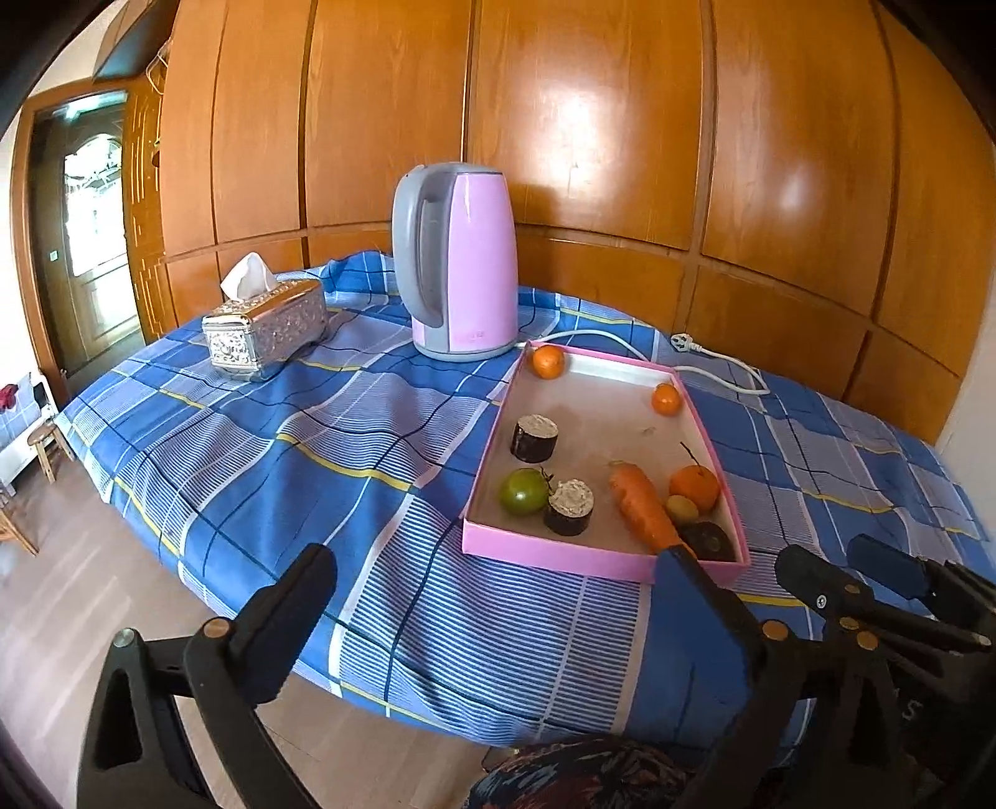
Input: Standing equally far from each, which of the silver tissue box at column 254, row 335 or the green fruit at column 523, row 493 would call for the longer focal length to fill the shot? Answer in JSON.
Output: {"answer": "the green fruit"}
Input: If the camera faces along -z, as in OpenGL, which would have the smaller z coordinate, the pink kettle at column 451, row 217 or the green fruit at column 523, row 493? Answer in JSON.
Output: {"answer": "the pink kettle"}
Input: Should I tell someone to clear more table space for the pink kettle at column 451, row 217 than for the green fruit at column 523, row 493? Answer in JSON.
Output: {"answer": "yes"}
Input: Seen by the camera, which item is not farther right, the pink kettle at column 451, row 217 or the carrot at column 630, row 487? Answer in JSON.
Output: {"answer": "the pink kettle"}
